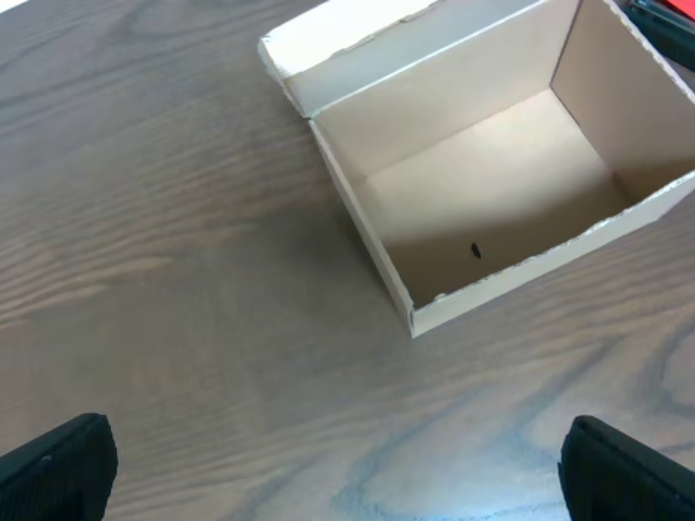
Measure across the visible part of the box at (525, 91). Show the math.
True size ≈ 19.1 cm
Opposite edges: (340, 192), (637, 31)
Size in pixels = sqrt((637 - 340)^2 + (192 - 31)^2) = 338 px
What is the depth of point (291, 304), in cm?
37.3
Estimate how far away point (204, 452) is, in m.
0.354
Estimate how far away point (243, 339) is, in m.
0.372
